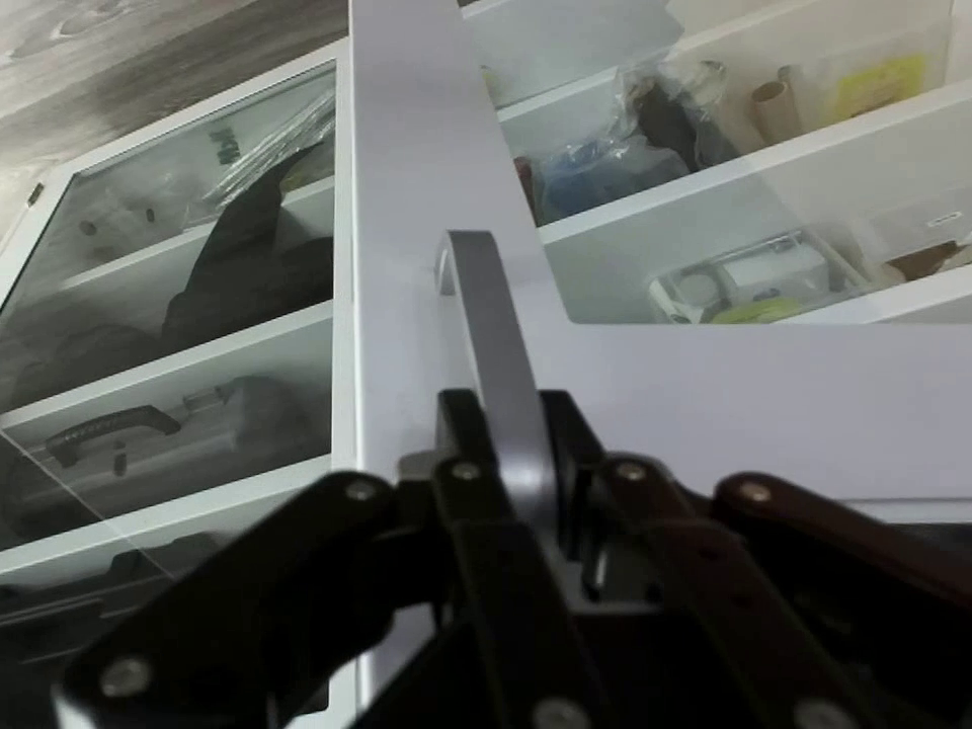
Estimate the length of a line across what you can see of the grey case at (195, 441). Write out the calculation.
Actual span ≈ 35.5 cm
Endpoints: (6, 496), (303, 410)
Span in pixels = √((303 − 6)² + (496 − 410)²) = 309 px
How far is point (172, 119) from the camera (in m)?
1.201
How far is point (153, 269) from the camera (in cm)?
100.7
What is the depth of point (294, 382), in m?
0.792
